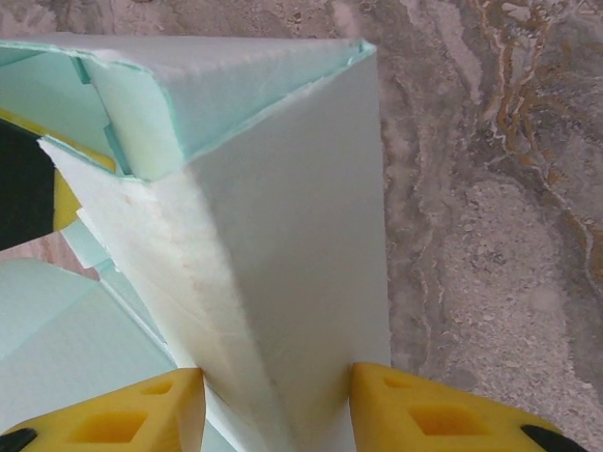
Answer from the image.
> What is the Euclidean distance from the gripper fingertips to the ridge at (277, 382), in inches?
0.6 inches.
